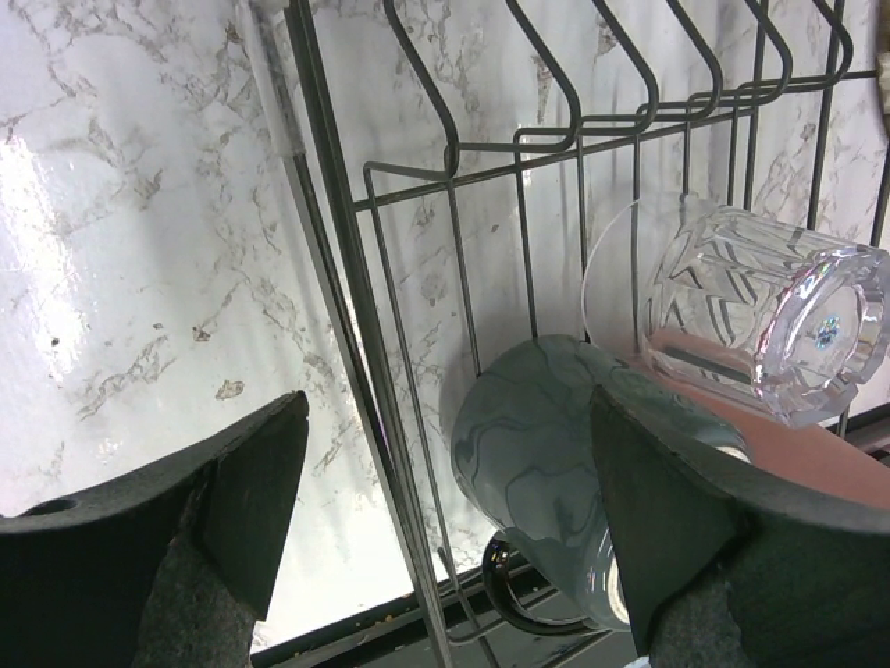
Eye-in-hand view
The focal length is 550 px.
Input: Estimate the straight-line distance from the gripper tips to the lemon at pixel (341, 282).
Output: I can't answer that: there isn't a lemon in the photo.
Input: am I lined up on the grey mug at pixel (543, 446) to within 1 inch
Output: Nope.
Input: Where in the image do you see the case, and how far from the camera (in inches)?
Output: I can't see the case here.
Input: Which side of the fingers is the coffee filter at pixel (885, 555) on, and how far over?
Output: I don't see any coffee filter in this image.
